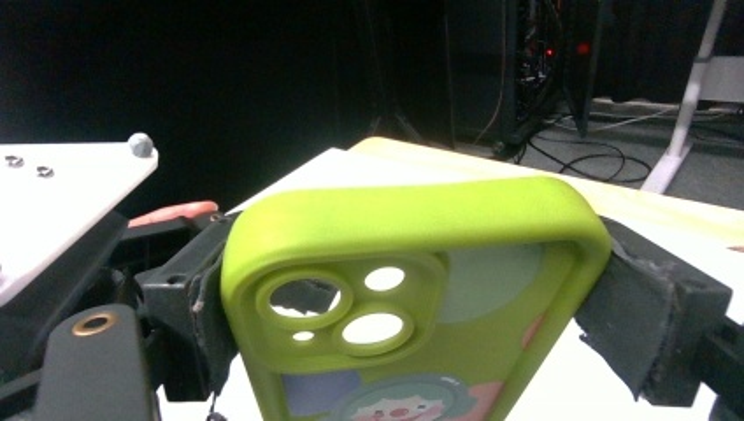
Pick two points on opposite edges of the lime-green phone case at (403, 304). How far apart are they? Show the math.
Physical size ≈ 7.1 cm
Endpoints: (226, 314), (585, 294)
Size in the image = √((585 - 226)² + (314 - 294)²) = 360 px
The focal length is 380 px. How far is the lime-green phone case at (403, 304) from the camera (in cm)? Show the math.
Depth = focal length × physical size / size in the image = 380 × 7.1 / 360 = 7.5 cm
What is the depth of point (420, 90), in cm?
159.4
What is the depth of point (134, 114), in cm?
95.4
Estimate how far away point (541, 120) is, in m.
1.867
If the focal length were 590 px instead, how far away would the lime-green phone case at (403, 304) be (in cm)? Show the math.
Depth = focal length × physical size / size in the image = 590 × 7.1 / 360 = 11.6 cm
